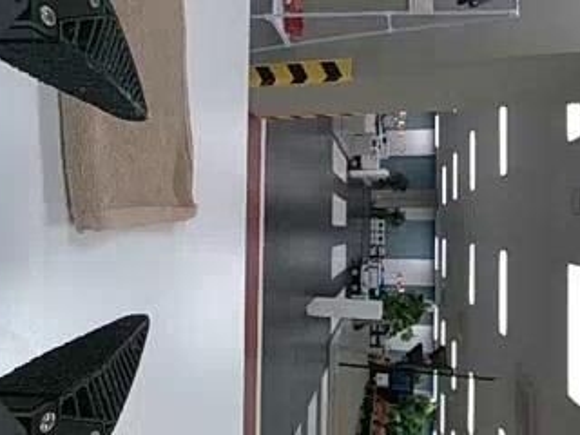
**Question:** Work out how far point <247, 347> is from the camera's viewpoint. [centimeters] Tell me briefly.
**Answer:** Estimated at 294 cm.

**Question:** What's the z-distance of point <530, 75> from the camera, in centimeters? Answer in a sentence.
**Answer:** It's roughly 207 cm from the lens.

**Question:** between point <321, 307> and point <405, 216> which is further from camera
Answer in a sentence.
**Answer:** I'd go with point <405, 216>.

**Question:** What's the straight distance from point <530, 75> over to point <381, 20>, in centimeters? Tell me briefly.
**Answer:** Roughly 86 cm in a straight line.

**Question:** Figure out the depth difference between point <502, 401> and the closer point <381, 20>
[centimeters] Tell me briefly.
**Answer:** 351 cm more distance.

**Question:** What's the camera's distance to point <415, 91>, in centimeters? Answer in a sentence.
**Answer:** It's 234 cm away.

